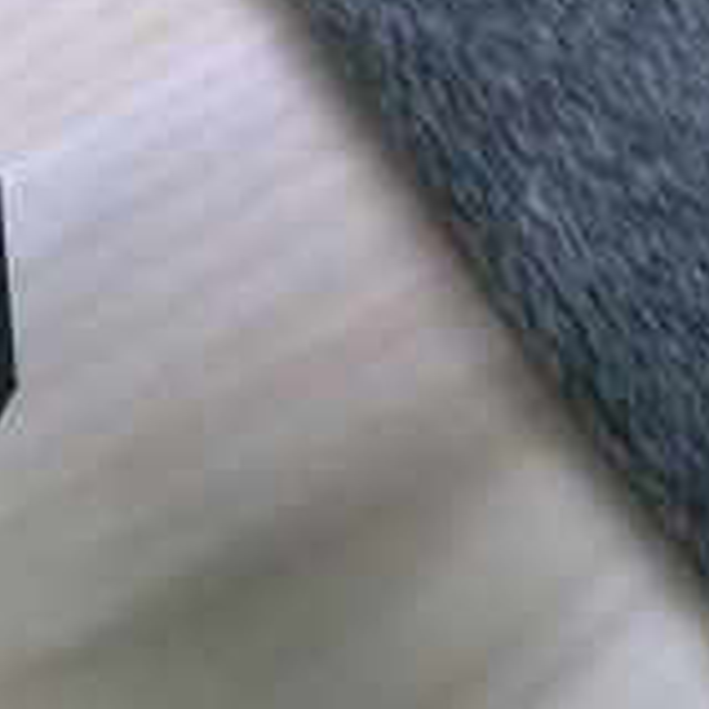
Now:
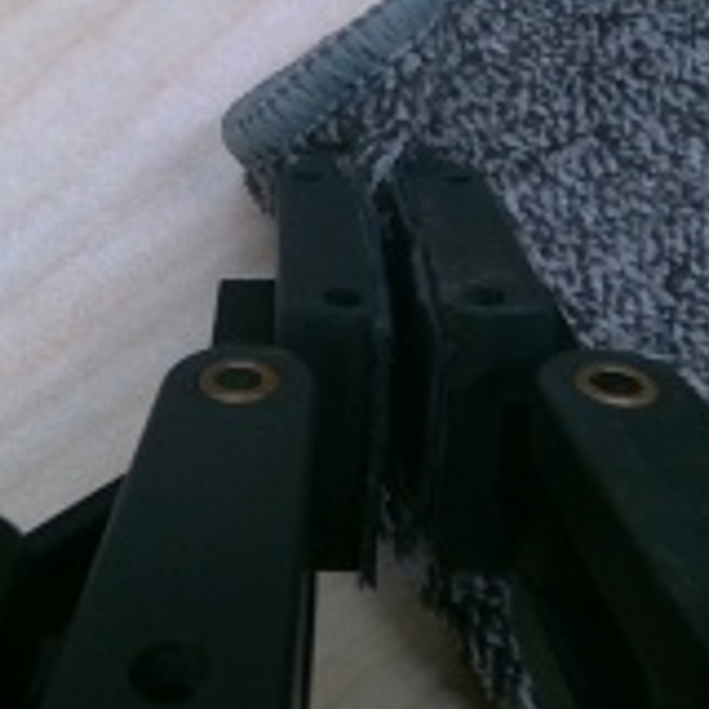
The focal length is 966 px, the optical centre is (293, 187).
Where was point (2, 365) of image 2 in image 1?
[109, 56]
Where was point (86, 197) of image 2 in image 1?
out of view
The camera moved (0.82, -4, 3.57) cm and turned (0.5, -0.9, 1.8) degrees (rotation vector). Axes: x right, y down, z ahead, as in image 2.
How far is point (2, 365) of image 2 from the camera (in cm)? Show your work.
In image 1: (109, 56)
Lens distortion: small
Without the rotation = (109, 56) rotated by (-0.5, 0.9, -1.8) degrees = (121, 71)
Shift in y = 71 − 365 = -294 px
Pixels from centre = 71 − 187 = -116 px
Depth = (focal length × move down − pixels from centre × move ahead) ÷ shift = (966 × (-4) − (-116) × 3.57) ÷ (-294) = (-3864 − (-414.12)) ÷ (-294) = -3449.88 ÷ (-294) = 11.7 cm
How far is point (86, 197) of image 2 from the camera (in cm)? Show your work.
In image 1: out of view, so can't triangulate
Depth by eye ≈ 12.6 cm
